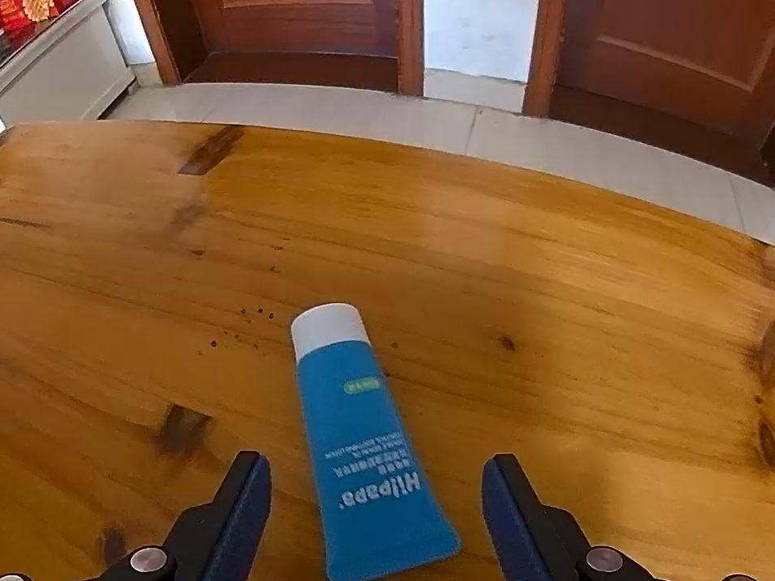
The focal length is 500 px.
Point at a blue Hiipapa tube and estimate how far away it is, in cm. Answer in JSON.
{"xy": [385, 521], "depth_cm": 13.0}
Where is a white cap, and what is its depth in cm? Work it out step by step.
Pixel: (326, 324)
Endpoints: (291, 337), (361, 319)
Span in pixels = √((361 - 291)² + (337 - 319)²) = 72 px
True span ≈ 2.2 cm
Distance = focal length × true span / span in pixels = 500 × 2.2 / 72 = 15.3 cm
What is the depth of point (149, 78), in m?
1.439
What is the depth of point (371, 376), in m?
0.143
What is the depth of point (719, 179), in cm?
113.3
